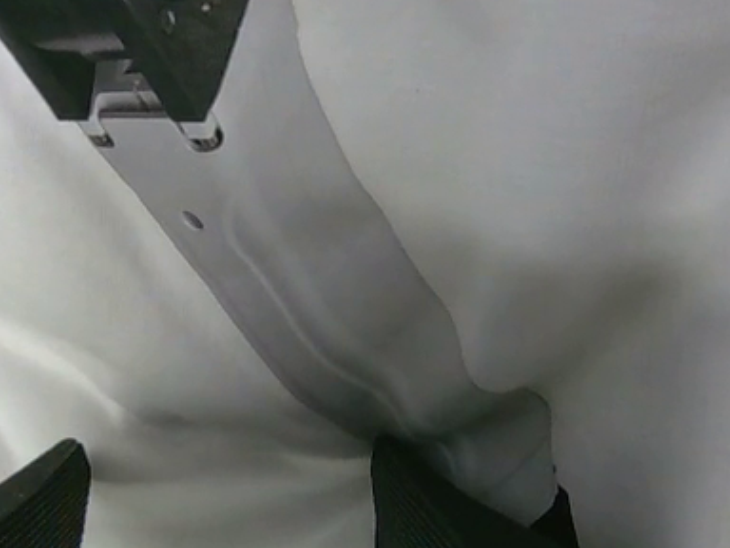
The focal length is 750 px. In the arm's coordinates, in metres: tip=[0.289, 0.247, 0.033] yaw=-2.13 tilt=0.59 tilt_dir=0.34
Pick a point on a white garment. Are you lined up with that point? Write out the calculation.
White garment: at (590, 96)
Going straight down, the gripper lands at: (225, 454)
Gap right in the image ~ 0.055 m
Gap up in the image ~ 0.073 m
Image right, in the arm's axes = (cos(yaw), sin(yaw)) = (cos(-2.13), sin(-2.13)) = (-0.531, -0.848)
Image up, in the arm's axes = (-sin(yaw), cos(yaw)) = (0.848, -0.531)
Move = gap right * image right + gap up * image up = 0.055 * (-0.531, -0.848) + 0.073 * (0.848, -0.531) = (0.033, -0.085) m
Goal = tip + move = (0.289, 0.247) + (0.033, -0.085) = (0.322, 0.162) m
Length of the move = sqrt(0.033**2 + (-0.085)**2) = 0.091 m
Lined up (within 0.02 m)? 0.091 >= 0.02, so no
